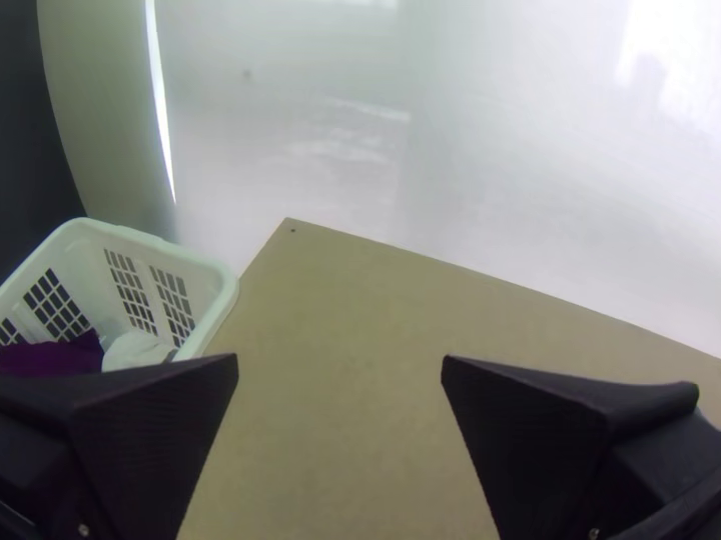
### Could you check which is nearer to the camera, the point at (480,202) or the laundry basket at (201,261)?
That's the laundry basket at (201,261).

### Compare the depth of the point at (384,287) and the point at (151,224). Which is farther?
That would be the point at (151,224).

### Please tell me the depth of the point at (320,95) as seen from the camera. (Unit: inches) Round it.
I'd say 19 inches.

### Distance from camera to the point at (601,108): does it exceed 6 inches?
Yes.

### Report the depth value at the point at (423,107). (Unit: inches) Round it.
18 inches or so.

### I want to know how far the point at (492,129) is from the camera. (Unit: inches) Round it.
Somewhere near 18 inches.

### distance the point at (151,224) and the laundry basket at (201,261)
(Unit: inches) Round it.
They're about 24 inches apart.

